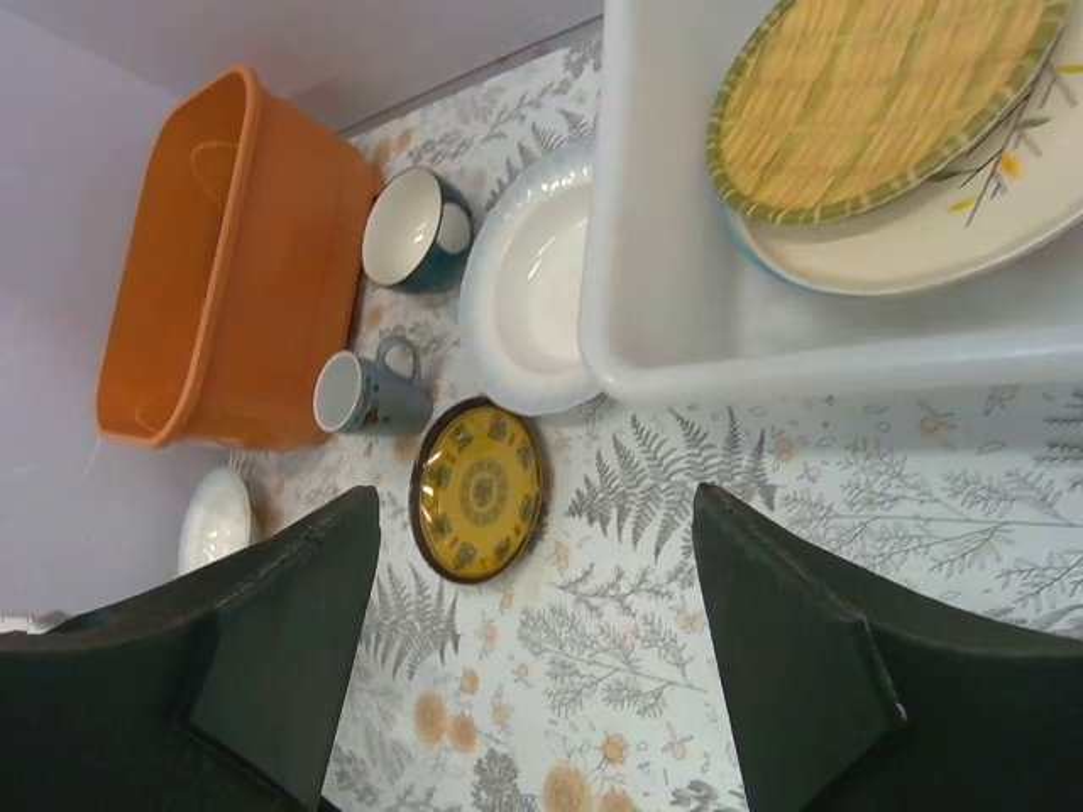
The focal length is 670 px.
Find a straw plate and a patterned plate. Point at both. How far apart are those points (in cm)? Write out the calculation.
Straw plate: at (852, 97), depth ≈ 34.5 cm
Patterned plate: at (479, 472), depth ≈ 55.0 cm
Offset in the image plane ≈ 30.3 cm
Depth offset = 55.0 − 34.5 = 20.5 cm
Total distance = √(offset in the image plane² + depth offset²) = √(30.3² + 20.5²) = 36.6 cm
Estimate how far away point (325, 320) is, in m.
0.68
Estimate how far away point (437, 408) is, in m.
0.61
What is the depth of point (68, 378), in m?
0.77
